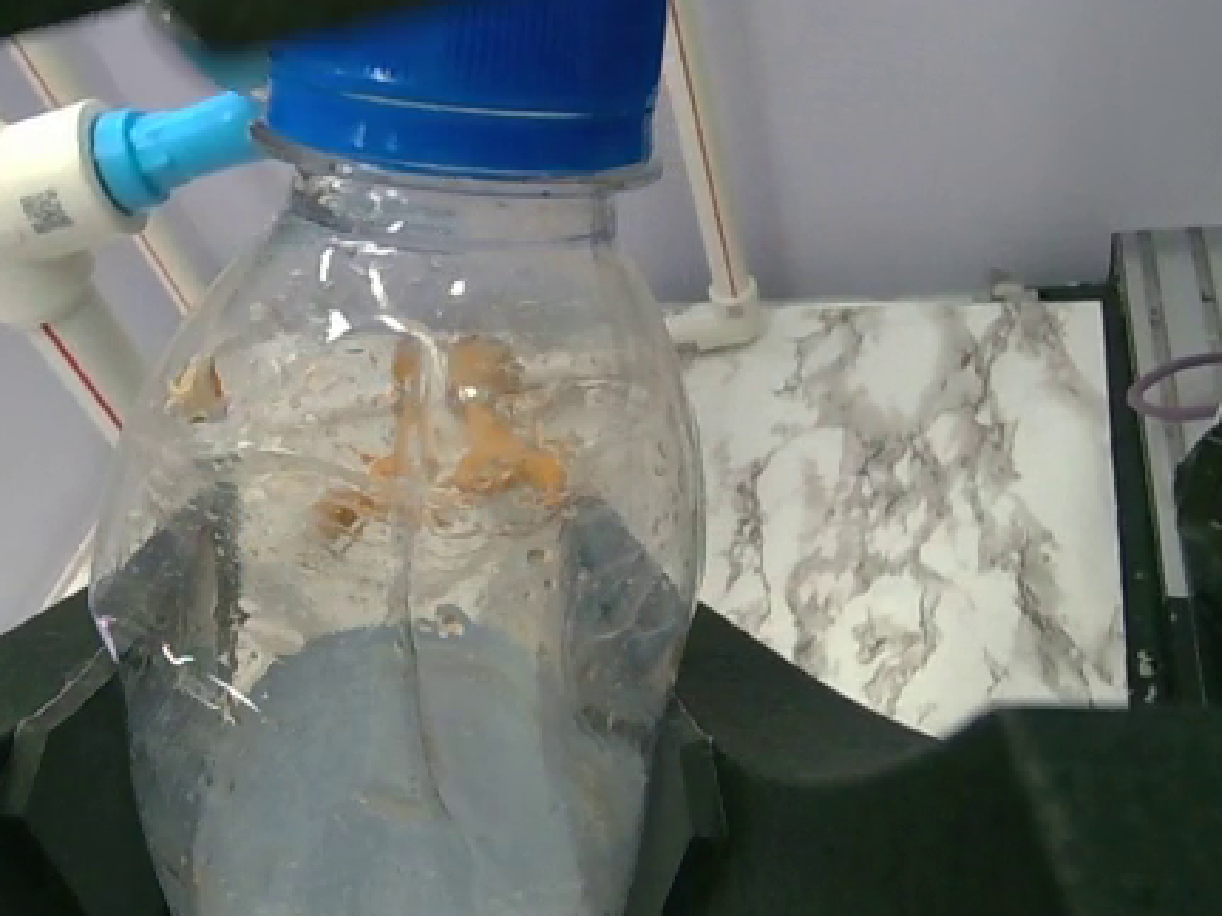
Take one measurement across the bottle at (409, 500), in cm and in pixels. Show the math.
Real size ≈ 5.1 cm
Edges: (109, 500), (701, 500)
Size in the image = 701 − 109 = 592 px
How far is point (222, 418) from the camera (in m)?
0.086
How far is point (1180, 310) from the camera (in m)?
0.698
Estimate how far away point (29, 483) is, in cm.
86.0
